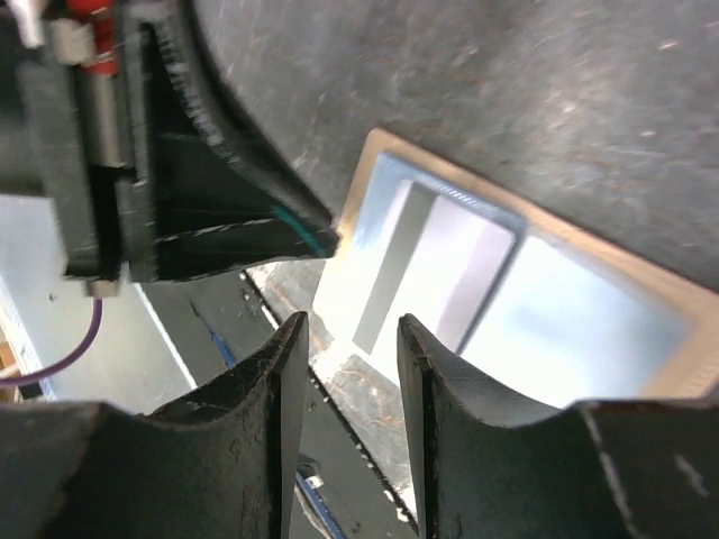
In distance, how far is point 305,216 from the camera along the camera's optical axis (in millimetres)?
183

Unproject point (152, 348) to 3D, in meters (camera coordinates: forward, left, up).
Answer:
(0.383, 0.180, -0.068)

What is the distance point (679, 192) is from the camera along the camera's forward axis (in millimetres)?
137

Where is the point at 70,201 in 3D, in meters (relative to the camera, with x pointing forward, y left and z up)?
(0.130, 0.086, 0.021)

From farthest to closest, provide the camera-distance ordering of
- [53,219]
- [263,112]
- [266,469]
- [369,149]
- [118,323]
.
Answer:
[53,219], [118,323], [263,112], [369,149], [266,469]

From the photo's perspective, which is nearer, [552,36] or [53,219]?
[552,36]

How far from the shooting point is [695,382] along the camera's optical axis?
13.9 centimetres

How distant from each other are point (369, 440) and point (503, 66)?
0.194 meters

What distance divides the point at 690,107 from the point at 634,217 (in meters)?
0.036

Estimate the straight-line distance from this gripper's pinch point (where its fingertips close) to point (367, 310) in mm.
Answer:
70

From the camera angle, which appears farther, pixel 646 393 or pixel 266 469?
pixel 646 393

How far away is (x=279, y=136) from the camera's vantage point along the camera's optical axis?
24.5 cm

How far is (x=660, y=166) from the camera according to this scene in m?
0.139

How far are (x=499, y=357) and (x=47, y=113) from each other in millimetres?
170

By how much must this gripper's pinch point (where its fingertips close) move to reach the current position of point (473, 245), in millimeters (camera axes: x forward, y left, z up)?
(26, -48, 28)

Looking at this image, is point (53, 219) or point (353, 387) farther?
point (53, 219)

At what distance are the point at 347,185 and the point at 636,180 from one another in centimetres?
12.4

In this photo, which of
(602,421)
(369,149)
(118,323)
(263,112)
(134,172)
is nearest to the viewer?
(602,421)

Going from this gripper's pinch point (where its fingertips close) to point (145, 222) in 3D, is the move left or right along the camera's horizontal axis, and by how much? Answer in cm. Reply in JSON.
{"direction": "left", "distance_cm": 6.9}

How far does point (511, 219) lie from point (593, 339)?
5.1 cm

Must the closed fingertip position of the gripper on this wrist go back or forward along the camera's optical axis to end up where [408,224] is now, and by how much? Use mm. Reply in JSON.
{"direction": "forward", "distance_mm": 44}

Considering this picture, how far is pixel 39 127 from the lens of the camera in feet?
0.374

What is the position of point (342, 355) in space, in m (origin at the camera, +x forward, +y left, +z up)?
(0.243, 0.009, -0.046)

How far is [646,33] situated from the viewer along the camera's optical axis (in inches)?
5.33

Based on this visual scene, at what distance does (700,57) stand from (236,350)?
28.3 centimetres

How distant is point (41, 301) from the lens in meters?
0.567

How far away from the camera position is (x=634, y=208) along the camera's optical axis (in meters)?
0.145
